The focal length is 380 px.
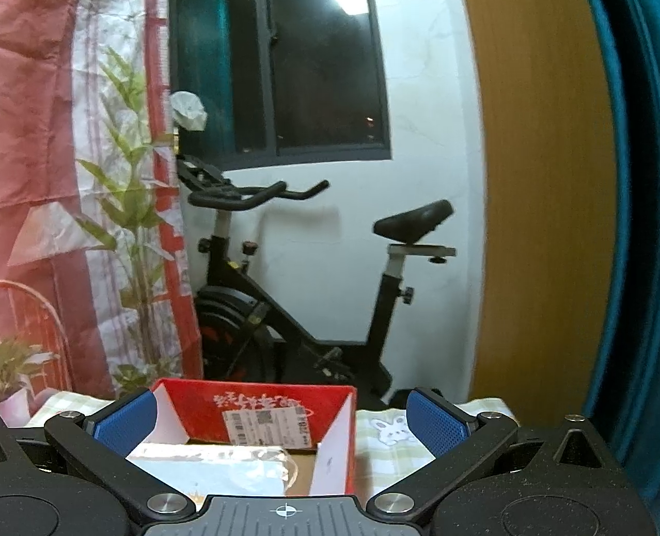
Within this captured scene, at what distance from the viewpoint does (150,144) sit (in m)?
0.993

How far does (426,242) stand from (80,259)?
1099 mm

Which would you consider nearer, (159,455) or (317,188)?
(159,455)

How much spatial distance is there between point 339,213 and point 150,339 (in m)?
0.802

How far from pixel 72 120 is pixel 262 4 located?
3.786ft

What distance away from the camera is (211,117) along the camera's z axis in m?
1.676

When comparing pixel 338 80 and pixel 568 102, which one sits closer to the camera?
pixel 568 102

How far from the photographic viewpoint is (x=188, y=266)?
1.202 metres

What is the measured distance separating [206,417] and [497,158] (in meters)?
0.707

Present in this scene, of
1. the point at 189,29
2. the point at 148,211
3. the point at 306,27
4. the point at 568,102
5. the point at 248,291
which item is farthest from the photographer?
the point at 189,29

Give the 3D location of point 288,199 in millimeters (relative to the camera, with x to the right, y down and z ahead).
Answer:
(-146, -250, 1384)

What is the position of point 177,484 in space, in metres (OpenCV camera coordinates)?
(-0.138, 0.201, 0.298)

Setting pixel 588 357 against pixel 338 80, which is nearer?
pixel 588 357

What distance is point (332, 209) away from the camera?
143.8 centimetres

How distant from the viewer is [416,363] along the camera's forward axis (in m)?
1.463

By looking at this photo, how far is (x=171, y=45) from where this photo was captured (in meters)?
1.642

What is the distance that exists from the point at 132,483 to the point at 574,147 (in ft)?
2.726

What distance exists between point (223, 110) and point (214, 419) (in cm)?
151.5

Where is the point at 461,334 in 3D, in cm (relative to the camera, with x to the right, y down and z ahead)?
(50.3, 24.2, 138.8)

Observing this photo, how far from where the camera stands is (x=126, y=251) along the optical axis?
3.047ft

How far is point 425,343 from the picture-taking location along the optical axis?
4.711 feet

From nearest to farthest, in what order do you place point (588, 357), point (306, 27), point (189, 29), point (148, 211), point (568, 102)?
1. point (568, 102)
2. point (588, 357)
3. point (148, 211)
4. point (306, 27)
5. point (189, 29)

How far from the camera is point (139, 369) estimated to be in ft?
3.187
